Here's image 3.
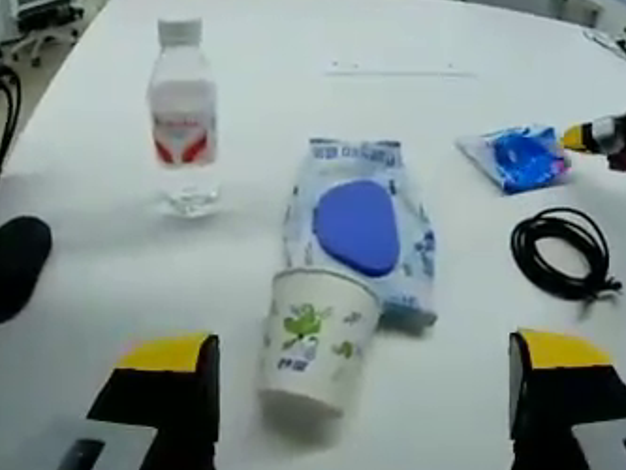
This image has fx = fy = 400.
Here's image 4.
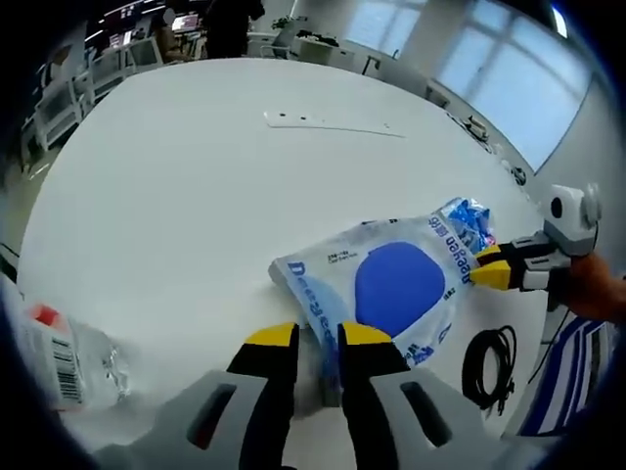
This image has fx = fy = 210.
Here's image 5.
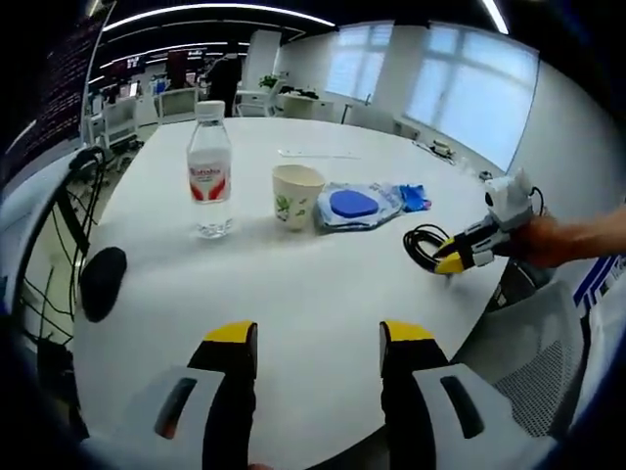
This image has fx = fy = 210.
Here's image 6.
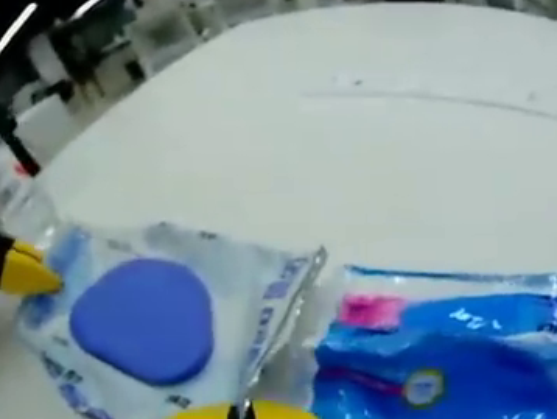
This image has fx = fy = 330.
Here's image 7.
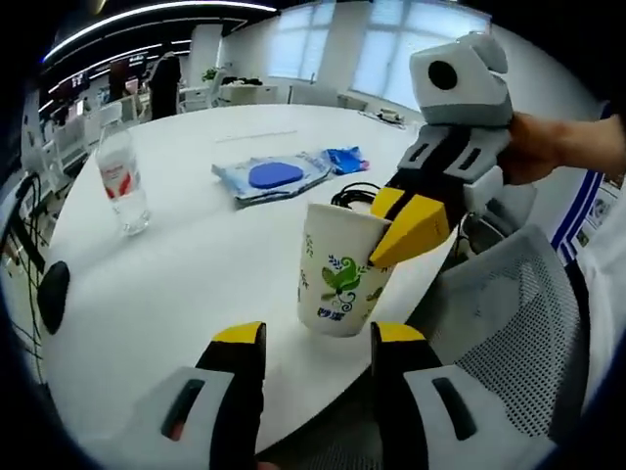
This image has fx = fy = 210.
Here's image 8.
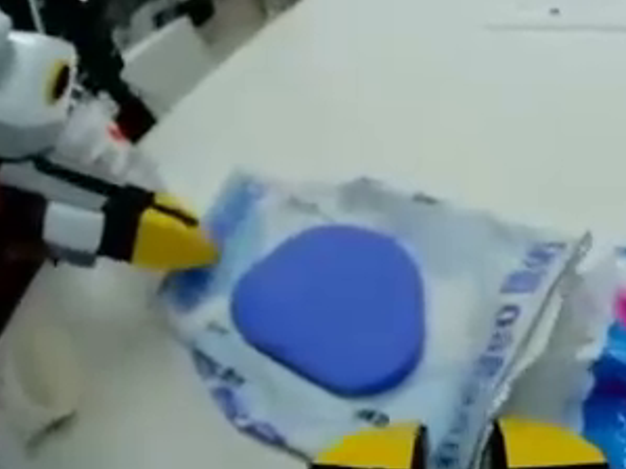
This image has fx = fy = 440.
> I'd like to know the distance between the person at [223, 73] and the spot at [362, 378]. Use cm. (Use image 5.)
269.0 cm
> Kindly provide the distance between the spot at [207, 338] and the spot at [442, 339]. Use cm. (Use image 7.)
23.3 cm
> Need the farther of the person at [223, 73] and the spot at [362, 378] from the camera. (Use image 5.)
the person at [223, 73]
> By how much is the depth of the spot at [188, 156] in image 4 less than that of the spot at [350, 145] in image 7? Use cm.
42.7 cm
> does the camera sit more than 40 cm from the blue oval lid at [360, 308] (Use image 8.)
no
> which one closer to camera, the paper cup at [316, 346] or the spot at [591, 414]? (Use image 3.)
the spot at [591, 414]
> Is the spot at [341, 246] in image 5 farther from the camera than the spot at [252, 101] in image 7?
no
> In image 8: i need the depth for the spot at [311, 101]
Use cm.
37.0 cm
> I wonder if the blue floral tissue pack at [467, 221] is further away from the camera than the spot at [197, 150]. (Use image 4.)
yes
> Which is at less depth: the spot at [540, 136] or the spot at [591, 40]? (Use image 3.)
the spot at [540, 136]
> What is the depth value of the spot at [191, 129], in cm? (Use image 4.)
21.4 cm
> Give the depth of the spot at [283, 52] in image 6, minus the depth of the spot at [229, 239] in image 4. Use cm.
36.7 cm
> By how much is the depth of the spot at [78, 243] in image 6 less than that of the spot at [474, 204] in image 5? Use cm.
43.4 cm
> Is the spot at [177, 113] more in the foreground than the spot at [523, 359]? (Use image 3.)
no
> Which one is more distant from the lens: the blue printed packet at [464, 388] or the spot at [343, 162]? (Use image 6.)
the spot at [343, 162]
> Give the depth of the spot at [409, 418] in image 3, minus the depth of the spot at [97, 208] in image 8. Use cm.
3.2 cm
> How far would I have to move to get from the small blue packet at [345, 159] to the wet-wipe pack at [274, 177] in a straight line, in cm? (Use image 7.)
20.6 cm
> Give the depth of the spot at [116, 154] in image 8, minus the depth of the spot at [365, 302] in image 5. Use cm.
9.9 cm
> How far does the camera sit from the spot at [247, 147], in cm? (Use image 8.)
37.4 cm
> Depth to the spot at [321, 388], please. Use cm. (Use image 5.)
14.7 cm
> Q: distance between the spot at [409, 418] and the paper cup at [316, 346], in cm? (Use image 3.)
8.7 cm
